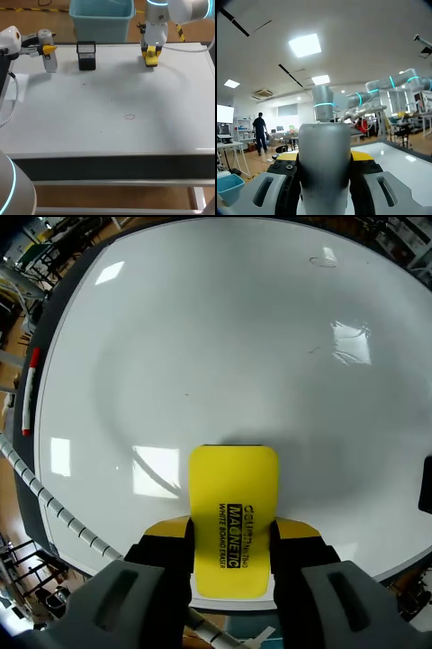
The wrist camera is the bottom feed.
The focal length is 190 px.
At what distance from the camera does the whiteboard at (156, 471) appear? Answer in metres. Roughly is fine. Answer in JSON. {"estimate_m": 0.15}
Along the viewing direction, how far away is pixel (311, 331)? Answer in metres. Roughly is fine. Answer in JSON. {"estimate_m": 0.14}
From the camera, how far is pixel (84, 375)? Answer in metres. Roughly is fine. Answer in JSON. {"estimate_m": 0.17}
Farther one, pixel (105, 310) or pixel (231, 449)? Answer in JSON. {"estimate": "pixel (105, 310)"}
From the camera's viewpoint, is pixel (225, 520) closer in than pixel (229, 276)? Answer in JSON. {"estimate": true}
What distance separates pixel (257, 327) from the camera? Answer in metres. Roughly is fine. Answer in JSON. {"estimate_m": 0.15}
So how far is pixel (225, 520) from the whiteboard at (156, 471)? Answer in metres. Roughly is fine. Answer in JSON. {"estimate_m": 0.09}
